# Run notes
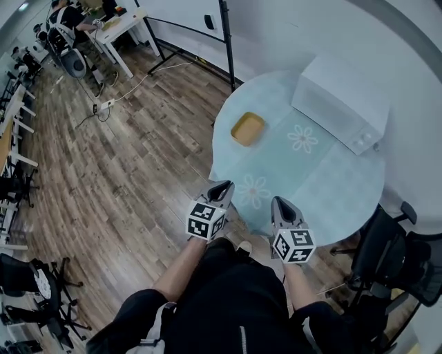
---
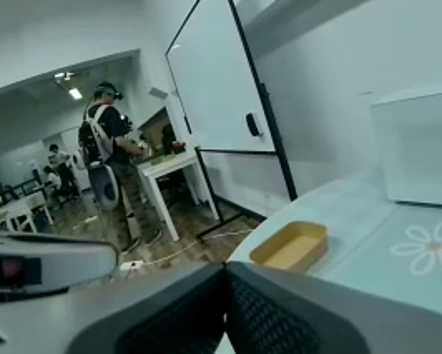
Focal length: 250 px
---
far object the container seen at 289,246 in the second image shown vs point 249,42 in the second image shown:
Point 249,42 in the second image shown.
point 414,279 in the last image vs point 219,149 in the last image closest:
Point 414,279 in the last image.
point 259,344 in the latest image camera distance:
0.09 meters.
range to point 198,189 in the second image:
3.19 meters.
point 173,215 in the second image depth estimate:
3.28 meters.
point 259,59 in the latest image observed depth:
1.38 meters.
